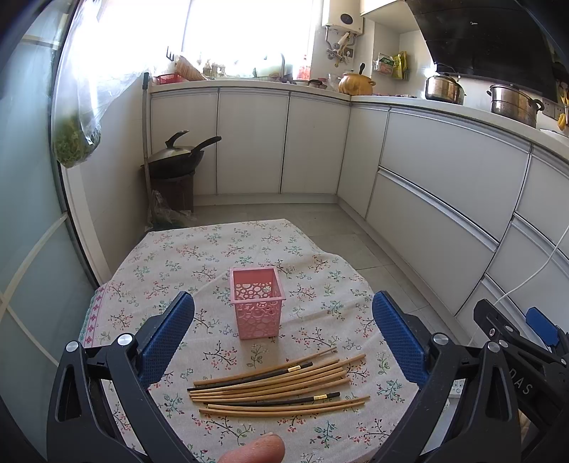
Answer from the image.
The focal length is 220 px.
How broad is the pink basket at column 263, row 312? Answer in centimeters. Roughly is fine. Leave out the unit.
7
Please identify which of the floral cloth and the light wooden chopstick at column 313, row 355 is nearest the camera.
light wooden chopstick
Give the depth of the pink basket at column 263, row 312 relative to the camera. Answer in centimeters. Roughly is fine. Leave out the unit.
31
